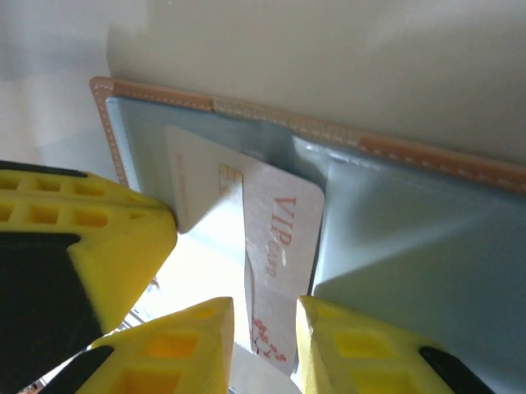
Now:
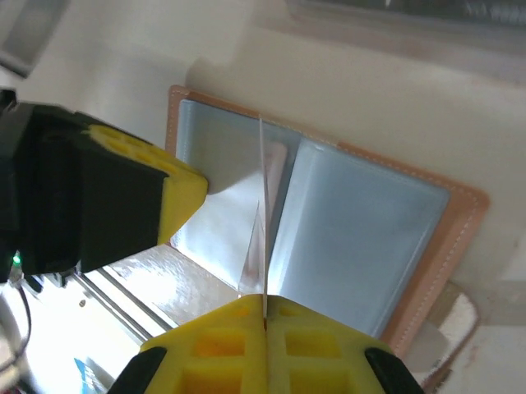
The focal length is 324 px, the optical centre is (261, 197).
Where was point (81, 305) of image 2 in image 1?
hidden
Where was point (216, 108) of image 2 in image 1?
[151, 104]
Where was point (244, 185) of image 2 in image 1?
[220, 217]
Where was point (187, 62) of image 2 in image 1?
[100, 38]
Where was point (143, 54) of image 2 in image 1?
[49, 41]
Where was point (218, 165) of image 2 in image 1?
[178, 189]
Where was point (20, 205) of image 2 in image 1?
out of view
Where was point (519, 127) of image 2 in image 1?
out of view
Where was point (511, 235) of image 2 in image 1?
out of view
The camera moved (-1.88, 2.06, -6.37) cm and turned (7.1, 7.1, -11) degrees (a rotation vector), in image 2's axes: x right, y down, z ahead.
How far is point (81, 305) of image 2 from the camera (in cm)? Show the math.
Same point in image 1: hidden, so can't triangulate
Depth ≈ 34.0 cm
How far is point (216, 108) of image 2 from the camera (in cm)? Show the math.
Same point in image 1: (151, 104)
Lens distortion: small
Without the rotation = (151, 104) rotated by (-7.1, -7.1, 11) degrees = (125, 119)
Shift in x = 125 − 216 = -91 px
Pixels from centre = 125 − 261 = -136 px
Depth = (focal length × move right − pixels from centre × move ahead) / shift = (324 × (-1.88) − (-136) × (-6.37)) / (-91) = (-609.12 − 866.32) / (-91) = -1475.44 / (-91) = 16.2 cm
